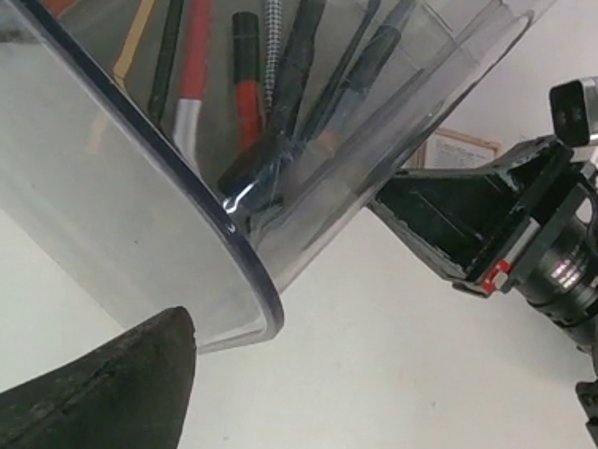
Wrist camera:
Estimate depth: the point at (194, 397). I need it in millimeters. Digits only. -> 435
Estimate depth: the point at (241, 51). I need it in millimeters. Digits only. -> 356
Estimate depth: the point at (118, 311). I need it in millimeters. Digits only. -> 399
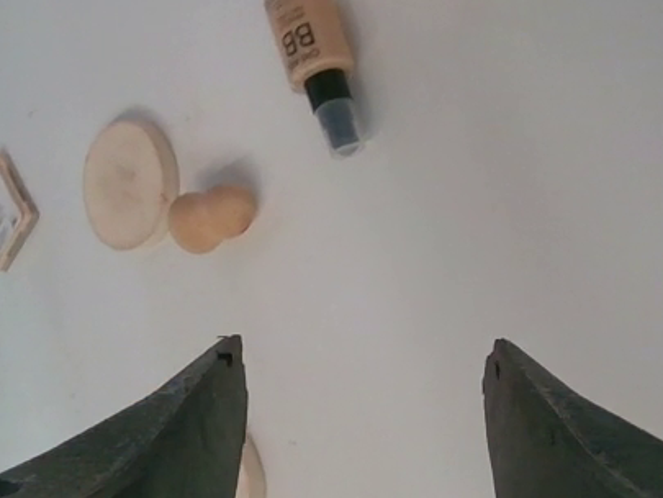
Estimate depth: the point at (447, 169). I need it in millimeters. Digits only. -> 357
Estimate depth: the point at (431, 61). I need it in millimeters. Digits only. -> 362
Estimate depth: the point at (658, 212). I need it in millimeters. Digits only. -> 296
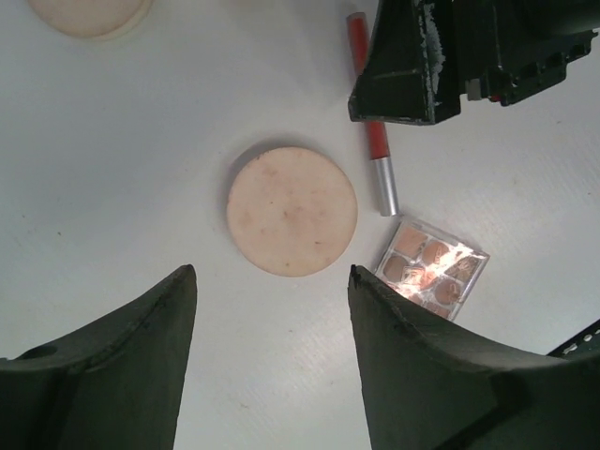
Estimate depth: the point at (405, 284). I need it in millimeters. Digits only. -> 295
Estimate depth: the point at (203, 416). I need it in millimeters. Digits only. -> 314
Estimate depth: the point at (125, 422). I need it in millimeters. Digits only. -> 76
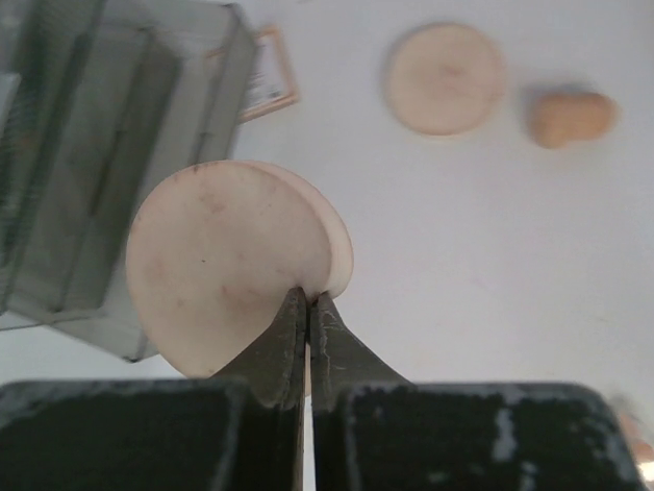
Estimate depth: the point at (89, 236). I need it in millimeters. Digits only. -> 354
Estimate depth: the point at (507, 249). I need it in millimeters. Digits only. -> 342
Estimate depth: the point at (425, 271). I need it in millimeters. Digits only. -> 353
